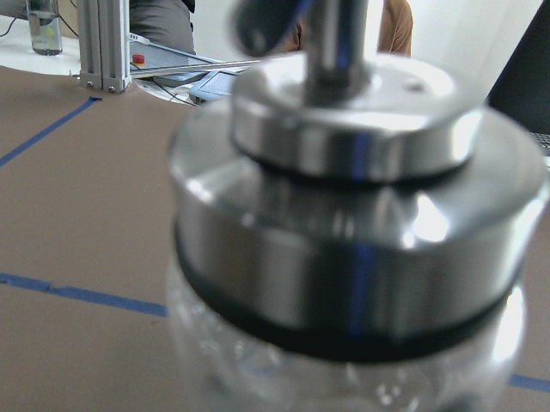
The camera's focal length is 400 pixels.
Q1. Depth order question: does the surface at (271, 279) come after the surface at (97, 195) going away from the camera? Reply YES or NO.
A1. NO

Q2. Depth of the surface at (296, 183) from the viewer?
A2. 279 millimeters

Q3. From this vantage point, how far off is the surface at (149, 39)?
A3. 1302 millimeters

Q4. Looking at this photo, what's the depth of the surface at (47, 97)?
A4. 550 millimeters

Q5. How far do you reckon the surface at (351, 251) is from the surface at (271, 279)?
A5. 50 millimeters

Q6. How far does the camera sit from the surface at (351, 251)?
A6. 233 millimeters

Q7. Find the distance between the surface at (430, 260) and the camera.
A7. 265 millimeters

